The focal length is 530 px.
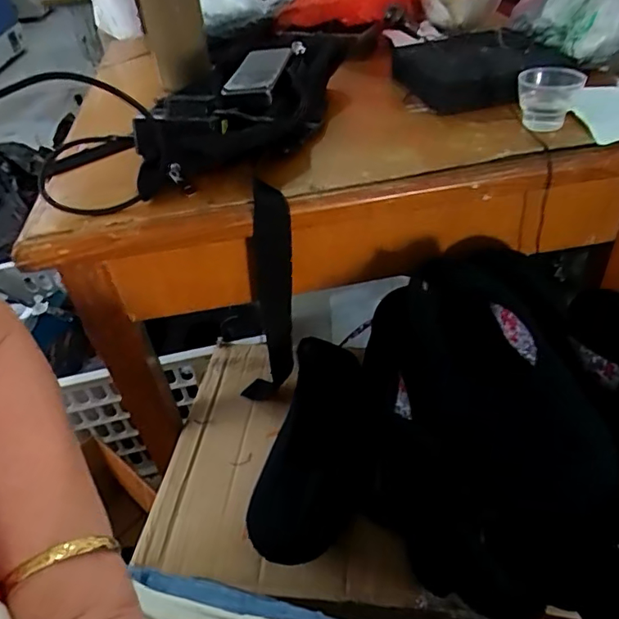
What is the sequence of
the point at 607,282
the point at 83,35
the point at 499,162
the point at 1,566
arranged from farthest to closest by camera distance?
the point at 83,35 → the point at 607,282 → the point at 499,162 → the point at 1,566

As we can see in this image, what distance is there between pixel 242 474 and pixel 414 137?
39.2 cm

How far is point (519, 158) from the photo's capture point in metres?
0.46

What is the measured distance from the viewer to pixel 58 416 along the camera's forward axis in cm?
32.4

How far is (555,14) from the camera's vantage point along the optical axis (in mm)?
575

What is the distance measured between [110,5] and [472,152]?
0.70 m

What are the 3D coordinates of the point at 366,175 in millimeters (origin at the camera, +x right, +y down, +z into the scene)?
(49, -115, 453)

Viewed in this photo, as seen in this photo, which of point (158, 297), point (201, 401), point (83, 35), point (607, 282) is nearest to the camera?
point (158, 297)

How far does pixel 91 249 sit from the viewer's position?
43.6 cm

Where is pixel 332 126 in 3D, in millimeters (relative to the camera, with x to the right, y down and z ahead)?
(23, -186, 534)

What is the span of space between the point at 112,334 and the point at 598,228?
19.66 inches

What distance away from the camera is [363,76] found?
2.037 ft

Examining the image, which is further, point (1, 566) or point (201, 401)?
point (201, 401)

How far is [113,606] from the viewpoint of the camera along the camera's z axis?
0.907ft

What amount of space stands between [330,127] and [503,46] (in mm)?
248

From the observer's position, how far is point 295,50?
589 millimetres

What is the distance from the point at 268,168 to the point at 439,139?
0.16 m

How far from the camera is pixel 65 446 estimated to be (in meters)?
0.32

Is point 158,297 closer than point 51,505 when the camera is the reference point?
No

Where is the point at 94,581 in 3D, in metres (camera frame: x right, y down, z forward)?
(-0.115, 0.145, 0.281)

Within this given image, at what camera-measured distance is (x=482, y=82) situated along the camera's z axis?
519 millimetres

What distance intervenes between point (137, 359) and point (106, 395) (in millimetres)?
270

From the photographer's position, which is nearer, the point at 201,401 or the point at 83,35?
the point at 201,401
